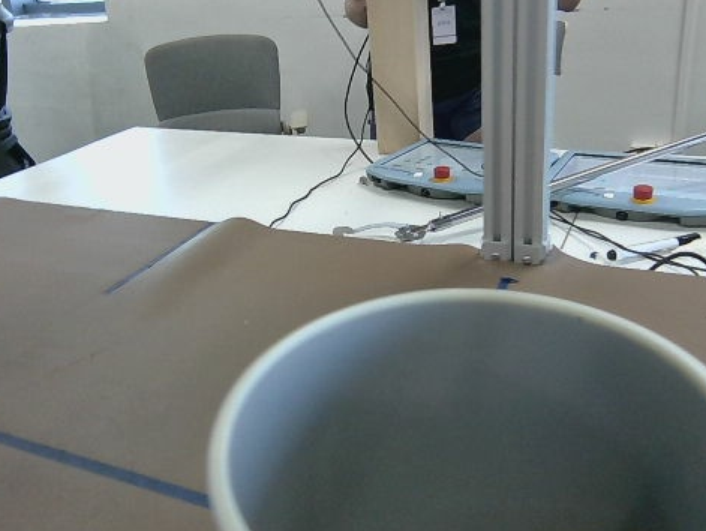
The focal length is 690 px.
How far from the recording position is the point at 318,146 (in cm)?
152.5

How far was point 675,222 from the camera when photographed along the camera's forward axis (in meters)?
0.984

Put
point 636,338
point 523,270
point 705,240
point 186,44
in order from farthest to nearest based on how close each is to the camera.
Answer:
point 186,44, point 705,240, point 523,270, point 636,338

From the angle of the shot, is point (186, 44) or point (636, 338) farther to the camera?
point (186, 44)

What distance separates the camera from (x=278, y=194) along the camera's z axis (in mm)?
1274

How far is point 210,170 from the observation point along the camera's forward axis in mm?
1440

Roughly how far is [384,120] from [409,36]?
6.88 inches

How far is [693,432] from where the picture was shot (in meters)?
0.149

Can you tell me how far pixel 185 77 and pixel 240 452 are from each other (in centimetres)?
233.3

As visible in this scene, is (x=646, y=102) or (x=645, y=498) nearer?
(x=645, y=498)

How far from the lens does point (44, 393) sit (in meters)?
0.596

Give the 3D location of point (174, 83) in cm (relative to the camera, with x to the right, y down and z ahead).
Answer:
(-59.5, -60.9, 232.3)

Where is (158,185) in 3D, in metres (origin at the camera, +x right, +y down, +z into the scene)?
(-0.382, -0.158, 1.377)

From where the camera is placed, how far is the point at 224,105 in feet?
7.745

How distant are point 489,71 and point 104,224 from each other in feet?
1.848

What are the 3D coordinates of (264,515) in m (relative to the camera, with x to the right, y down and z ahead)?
(-0.020, 0.057, 0.164)

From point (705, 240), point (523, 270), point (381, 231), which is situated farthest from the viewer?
point (381, 231)

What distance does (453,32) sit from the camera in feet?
5.213

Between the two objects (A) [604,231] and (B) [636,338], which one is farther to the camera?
(A) [604,231]

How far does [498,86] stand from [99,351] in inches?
17.31

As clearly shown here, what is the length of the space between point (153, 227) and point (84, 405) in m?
0.372

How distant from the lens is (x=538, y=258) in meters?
0.694

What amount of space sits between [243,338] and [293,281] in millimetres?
110
